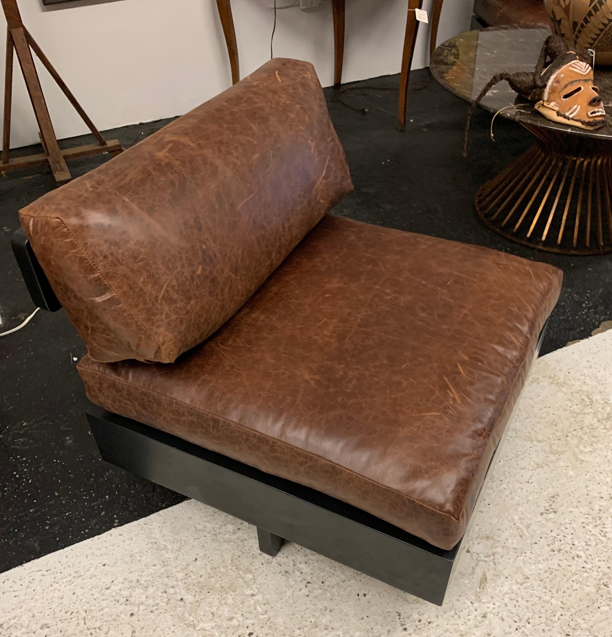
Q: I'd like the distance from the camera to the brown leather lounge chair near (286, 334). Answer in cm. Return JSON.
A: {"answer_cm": 164}
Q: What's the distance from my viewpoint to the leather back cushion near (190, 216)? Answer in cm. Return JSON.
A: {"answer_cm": 153}
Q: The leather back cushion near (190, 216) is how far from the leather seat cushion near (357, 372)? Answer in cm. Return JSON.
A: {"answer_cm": 39}
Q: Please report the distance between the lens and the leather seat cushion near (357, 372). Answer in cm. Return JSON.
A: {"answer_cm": 156}
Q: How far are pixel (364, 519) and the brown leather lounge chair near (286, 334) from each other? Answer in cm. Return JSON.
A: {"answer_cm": 36}
